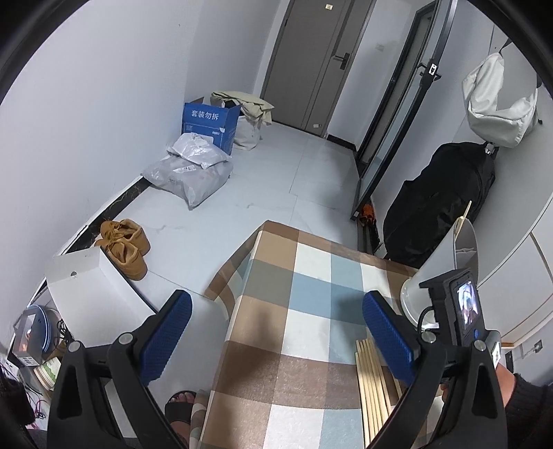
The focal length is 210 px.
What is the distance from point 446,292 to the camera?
143mm

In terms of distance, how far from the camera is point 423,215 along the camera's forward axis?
0.51 metres

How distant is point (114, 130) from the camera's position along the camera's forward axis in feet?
1.93

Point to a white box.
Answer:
[86, 279]

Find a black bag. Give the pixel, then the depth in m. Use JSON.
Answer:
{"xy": [439, 197], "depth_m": 0.460}

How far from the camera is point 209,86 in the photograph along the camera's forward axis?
3.793 feet

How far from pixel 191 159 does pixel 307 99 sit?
174.2 cm

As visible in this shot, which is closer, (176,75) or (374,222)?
(176,75)

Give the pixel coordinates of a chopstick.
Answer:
(465, 216)

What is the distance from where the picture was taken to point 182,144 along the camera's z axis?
1.00 m

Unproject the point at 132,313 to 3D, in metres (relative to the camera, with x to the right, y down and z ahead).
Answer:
(-0.461, 0.249, 0.540)

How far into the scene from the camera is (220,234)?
0.89m

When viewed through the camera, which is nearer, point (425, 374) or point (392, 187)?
point (425, 374)

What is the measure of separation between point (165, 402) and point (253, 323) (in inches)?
19.34

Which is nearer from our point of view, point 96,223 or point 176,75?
point 96,223

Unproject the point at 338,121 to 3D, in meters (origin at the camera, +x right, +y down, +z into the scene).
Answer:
(0.721, -1.313, 2.124)

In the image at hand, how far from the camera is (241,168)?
1.30 metres

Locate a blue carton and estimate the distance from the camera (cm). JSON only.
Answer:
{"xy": [211, 120], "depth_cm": 103.2}

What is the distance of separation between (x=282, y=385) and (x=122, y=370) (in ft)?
0.66

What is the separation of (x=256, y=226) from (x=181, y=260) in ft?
1.26

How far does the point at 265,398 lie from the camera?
180mm
